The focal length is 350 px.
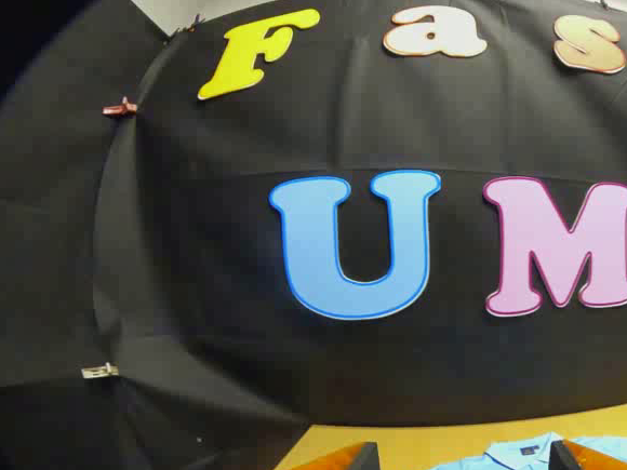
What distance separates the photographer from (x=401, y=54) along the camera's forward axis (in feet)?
2.18

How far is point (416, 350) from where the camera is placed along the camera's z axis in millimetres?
649

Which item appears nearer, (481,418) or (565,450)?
(565,450)

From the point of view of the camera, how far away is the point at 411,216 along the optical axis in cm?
63.2

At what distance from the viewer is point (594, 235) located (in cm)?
52.3

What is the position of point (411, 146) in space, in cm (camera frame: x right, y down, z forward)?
(17.6, -20.0, 64.3)

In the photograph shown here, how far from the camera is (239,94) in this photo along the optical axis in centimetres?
77.4

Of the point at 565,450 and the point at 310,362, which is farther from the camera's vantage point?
the point at 310,362

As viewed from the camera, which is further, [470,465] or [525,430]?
[525,430]

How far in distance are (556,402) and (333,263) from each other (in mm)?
624

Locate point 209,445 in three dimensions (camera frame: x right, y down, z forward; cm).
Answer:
(-32.3, 53.5, 69.0)

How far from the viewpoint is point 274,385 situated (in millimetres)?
752

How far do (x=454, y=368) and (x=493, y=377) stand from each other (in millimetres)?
92

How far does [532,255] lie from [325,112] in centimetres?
54.1

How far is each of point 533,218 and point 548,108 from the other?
282 millimetres

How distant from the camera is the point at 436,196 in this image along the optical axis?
626mm

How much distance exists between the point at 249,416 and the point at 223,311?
300 millimetres

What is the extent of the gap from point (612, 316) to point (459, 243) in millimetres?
399

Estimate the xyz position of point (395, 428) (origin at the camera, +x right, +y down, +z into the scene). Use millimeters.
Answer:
(151, 500, 666)

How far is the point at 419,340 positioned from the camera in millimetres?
645

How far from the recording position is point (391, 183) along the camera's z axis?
64.4 centimetres
